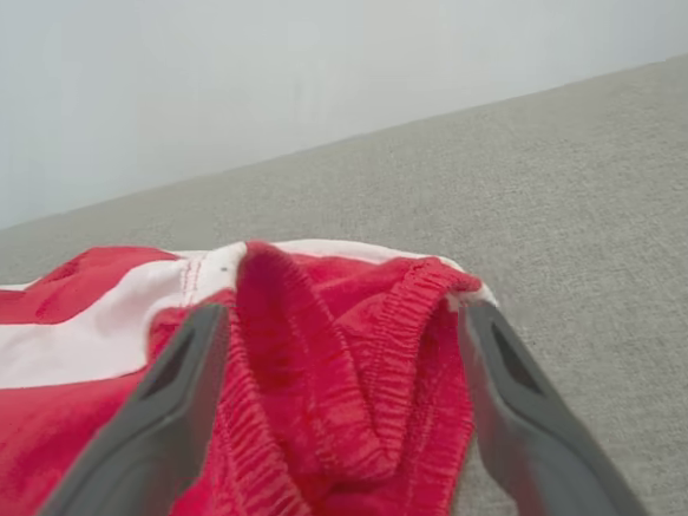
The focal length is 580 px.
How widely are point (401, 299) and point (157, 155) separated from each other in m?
0.49

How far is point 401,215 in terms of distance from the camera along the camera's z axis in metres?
0.29

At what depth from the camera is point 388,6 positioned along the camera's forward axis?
52.6 centimetres

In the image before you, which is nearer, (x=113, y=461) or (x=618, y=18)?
(x=113, y=461)

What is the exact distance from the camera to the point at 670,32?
20.21 inches

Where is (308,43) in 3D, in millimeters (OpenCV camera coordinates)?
(-31, -195, 549)

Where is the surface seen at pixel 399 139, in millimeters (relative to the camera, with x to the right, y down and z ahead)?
(37, -77, 385)

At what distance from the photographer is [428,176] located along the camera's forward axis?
0.32 metres

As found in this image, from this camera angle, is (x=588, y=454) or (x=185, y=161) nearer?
(x=588, y=454)

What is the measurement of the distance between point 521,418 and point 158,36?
56.2cm

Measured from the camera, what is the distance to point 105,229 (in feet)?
1.28

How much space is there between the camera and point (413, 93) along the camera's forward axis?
1.847ft

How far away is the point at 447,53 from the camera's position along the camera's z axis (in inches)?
21.30

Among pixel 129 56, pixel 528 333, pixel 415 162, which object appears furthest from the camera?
pixel 129 56

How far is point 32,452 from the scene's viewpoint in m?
0.17

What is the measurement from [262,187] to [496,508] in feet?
0.86

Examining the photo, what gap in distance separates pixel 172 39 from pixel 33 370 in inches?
16.79

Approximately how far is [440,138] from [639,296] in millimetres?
191

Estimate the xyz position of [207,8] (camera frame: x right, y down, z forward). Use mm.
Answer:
(-121, -222, 542)

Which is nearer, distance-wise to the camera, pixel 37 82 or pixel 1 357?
pixel 1 357

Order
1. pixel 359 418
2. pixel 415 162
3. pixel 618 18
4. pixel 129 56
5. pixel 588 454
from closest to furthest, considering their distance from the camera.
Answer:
pixel 588 454
pixel 359 418
pixel 415 162
pixel 618 18
pixel 129 56

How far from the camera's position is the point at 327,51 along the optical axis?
1.805ft

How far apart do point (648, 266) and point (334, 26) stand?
40.7 centimetres
